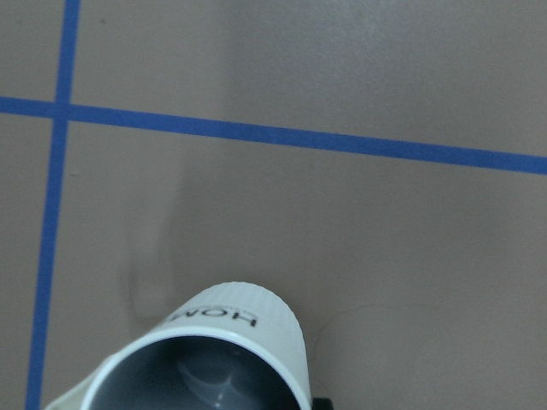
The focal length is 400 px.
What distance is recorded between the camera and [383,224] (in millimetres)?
234

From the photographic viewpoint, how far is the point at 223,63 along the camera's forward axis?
237mm

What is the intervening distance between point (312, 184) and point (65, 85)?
0.16 m

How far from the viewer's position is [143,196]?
0.24m

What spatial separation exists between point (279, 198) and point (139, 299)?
0.11 meters

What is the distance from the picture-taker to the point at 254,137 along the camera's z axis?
23.8cm

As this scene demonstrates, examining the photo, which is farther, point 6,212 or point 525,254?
point 6,212

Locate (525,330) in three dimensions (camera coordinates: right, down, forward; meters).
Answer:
(0.147, 0.073, 0.231)

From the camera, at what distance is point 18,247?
0.819ft

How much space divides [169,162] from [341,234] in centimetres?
11.2

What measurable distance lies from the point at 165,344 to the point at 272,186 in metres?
0.10

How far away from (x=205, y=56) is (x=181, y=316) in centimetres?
15.1

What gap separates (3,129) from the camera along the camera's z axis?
24.8 cm

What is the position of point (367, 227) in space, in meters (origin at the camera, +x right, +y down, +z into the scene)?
(0.056, 0.013, 0.235)

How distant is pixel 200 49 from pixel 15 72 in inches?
4.64

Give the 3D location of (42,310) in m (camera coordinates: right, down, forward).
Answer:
(-0.145, 0.067, 0.250)

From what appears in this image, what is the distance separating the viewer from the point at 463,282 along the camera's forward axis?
23.2cm

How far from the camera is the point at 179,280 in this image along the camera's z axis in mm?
244

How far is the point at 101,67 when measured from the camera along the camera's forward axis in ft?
0.80
